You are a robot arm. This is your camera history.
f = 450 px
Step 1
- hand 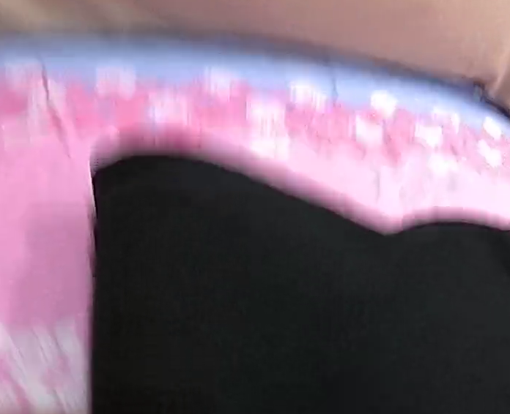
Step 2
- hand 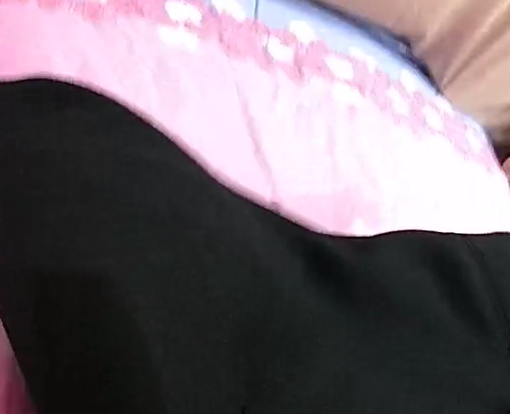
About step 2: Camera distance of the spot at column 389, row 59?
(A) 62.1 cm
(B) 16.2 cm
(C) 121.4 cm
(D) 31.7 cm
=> A
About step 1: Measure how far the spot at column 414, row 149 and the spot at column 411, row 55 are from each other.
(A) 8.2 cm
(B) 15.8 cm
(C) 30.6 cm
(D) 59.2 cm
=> B
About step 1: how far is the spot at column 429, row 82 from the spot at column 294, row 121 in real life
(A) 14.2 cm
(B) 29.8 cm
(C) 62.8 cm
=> B
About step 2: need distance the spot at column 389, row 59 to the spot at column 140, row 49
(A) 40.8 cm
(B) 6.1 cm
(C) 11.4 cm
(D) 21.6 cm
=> A
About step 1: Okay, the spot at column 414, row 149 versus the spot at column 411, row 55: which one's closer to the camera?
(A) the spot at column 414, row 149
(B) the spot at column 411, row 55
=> A
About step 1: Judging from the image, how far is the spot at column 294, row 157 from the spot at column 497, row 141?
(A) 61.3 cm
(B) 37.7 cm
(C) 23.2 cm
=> B
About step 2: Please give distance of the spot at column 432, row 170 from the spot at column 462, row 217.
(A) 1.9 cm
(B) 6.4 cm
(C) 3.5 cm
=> B
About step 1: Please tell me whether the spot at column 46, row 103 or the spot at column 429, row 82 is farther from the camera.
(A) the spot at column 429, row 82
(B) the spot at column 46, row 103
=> A
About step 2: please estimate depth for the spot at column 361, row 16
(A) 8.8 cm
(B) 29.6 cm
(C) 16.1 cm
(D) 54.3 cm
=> D
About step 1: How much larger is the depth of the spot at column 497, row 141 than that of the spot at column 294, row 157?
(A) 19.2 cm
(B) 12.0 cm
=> A
